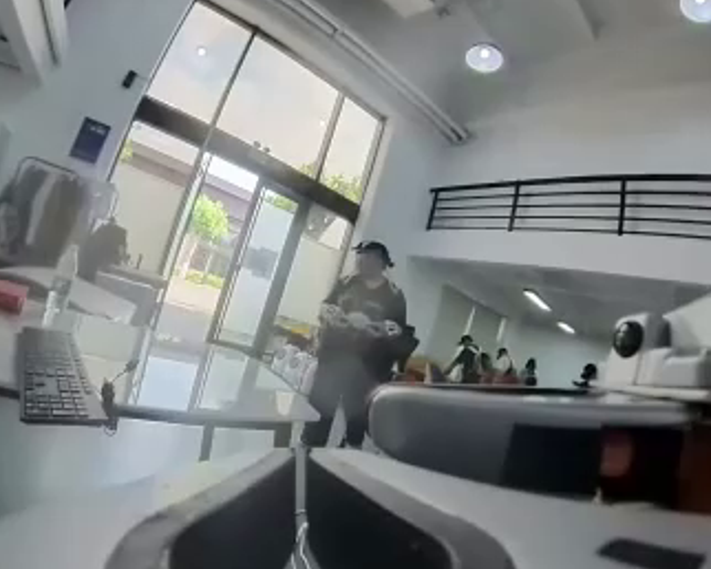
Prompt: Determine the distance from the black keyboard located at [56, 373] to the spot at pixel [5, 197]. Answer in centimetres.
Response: Roughly 322.8 centimetres.

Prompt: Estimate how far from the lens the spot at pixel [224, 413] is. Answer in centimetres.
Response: 66.9 centimetres from the camera.

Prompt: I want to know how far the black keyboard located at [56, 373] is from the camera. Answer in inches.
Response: I'd estimate 17.7 inches.

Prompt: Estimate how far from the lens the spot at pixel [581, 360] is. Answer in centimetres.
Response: Estimated at 577.7 centimetres.

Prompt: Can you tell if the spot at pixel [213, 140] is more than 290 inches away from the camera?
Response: No.

